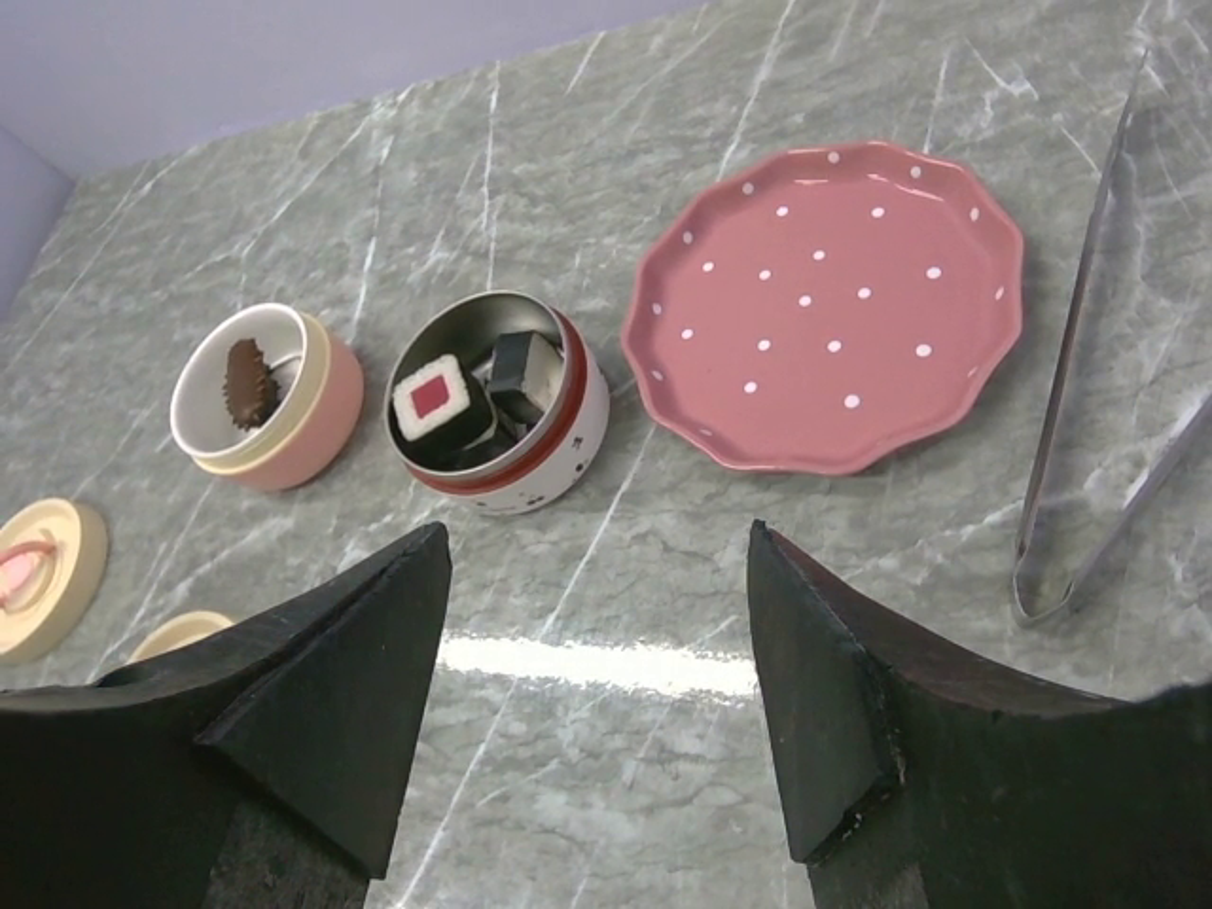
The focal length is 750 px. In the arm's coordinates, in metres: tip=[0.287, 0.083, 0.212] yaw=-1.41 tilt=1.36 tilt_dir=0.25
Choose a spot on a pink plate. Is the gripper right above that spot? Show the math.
Pink plate: at (826, 311)
Where the gripper would land: (797, 696)
Offset right in the picture ≈ 0.035 m
Offset up in the picture ≈ 0.185 m
Picture right, in the arm's axes = (cos(yaw), sin(yaw)) = (cos(-1.41), sin(-1.41)) = (0.160, -0.987)
Picture up, in the arm's axes = (-sin(yaw), cos(yaw)) = (0.987, 0.160)
Move = offset right × picture right + offset up × picture up = 0.035 × (0.160, -0.987) + 0.185 × (0.987, 0.160) = (0.188, -0.005) m
New position = tip + move = (0.287, 0.083) + (0.188, -0.005) = (0.475, 0.078) m
Distance to move = √(0.188² + (-0.005)²) = 0.188 m
Lined up (within 0.02 m)? 0.188 ≥ 0.02, so no
